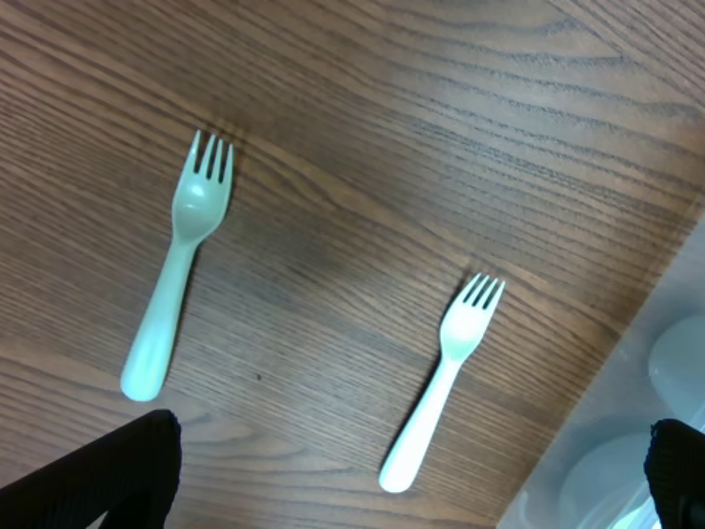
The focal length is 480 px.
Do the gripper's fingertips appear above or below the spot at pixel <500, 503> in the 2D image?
above
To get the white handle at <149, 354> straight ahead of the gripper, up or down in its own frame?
down
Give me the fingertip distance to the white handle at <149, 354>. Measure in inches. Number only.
8.6
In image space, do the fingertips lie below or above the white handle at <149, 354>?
below
